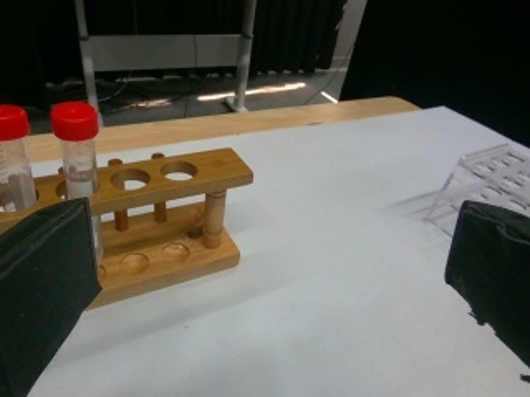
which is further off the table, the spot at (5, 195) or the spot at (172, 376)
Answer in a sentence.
The one that's higher is the spot at (5, 195).
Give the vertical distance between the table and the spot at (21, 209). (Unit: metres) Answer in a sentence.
Measured up from the table, the spot at (21, 209) is at 0.084 m.
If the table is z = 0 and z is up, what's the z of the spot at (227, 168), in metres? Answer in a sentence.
Relative to the table, the height of the spot at (227, 168) is 0.084 m.
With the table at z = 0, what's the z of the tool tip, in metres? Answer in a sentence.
The tool tip's height over the table is 0.137 m.
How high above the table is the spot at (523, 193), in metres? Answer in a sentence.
Measured up from the table, the spot at (523, 193) is at 0.069 m.
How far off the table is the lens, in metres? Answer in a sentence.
The camera is 0.210 m above the table.
